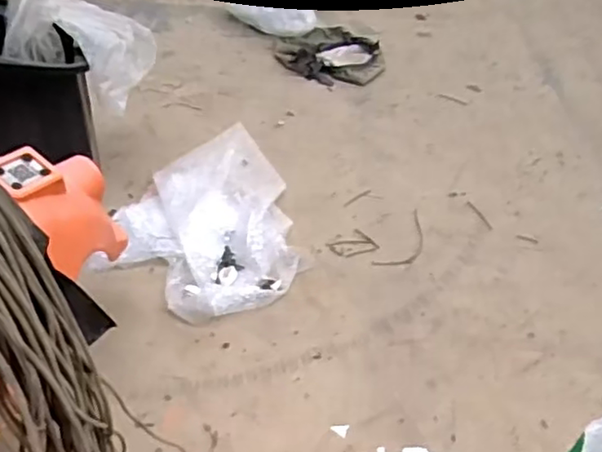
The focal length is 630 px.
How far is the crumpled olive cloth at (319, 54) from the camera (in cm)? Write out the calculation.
Edge pixels: (273, 57), (382, 55)
Actual size ≈ 30.0 cm
Size in the image = sqrt((382 - 273)^2 + (57 - 55)^2) = 109 px
Depth = focal length * actual size / size in the image = 630 * 30.0 / 109 = 173.4 cm
